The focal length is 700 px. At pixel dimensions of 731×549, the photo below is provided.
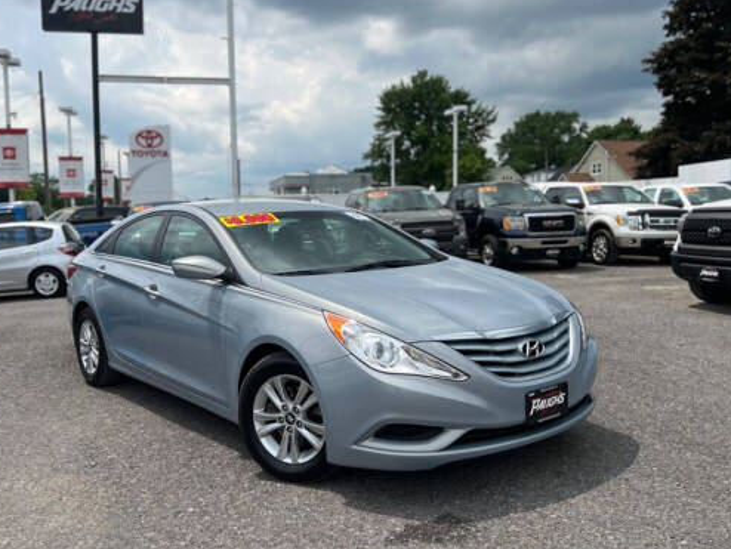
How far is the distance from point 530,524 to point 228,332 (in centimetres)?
193

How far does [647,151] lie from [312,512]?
40.3 meters

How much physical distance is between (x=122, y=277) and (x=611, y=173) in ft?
231

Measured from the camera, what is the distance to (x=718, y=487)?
3.68 m

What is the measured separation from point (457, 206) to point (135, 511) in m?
13.2

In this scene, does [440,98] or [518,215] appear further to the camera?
[440,98]

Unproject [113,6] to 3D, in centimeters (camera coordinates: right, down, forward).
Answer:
(-902, -957, 2442)

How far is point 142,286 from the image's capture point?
16.5 ft

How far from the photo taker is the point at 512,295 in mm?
4092

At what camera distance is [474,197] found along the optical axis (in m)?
15.6

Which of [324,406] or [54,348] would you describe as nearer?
[324,406]

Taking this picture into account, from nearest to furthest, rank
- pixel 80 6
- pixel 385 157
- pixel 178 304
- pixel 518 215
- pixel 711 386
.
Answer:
pixel 178 304 → pixel 711 386 → pixel 518 215 → pixel 80 6 → pixel 385 157

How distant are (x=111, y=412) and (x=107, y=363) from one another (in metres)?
0.60

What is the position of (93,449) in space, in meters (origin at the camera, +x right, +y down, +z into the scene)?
(-1.72, 1.10, 4.39)

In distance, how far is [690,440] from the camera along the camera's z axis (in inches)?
172

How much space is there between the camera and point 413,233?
1356 centimetres

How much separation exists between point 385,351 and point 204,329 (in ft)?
4.55

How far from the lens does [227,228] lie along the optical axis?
15.3ft

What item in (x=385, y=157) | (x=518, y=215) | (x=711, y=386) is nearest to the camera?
(x=711, y=386)

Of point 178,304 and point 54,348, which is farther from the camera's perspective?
point 54,348

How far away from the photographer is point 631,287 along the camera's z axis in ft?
38.3

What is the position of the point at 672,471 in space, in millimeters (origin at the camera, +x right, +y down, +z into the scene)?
(1651, 1058, 3895)

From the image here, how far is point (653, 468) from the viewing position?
394cm
